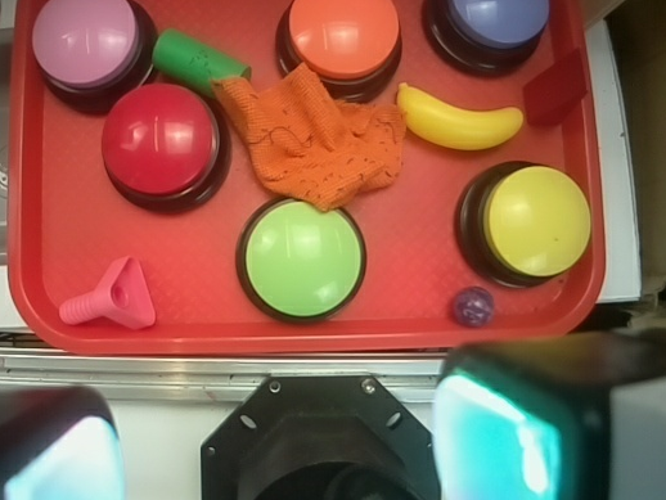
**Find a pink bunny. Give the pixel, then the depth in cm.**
no pink bunny visible

**The point at [279, 341] is how far from the camera in cm? Round it.**
27 cm

**Please verify whether the lens is less than 11 cm from the point at [17, 116]. Reply YES or NO.**
NO

